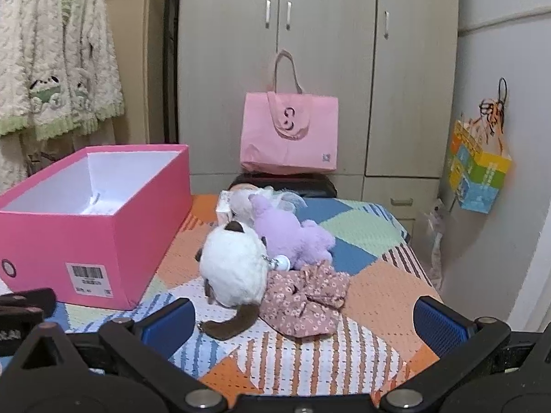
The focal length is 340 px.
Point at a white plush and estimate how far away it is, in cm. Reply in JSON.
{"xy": [235, 263], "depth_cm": 32.3}
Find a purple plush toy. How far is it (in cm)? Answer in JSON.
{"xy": [306, 245], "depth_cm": 40.5}
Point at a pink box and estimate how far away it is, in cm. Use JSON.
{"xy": [88, 228], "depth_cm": 27.1}
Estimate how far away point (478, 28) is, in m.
0.996
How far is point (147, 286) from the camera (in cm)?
36.3
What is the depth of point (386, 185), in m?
1.341
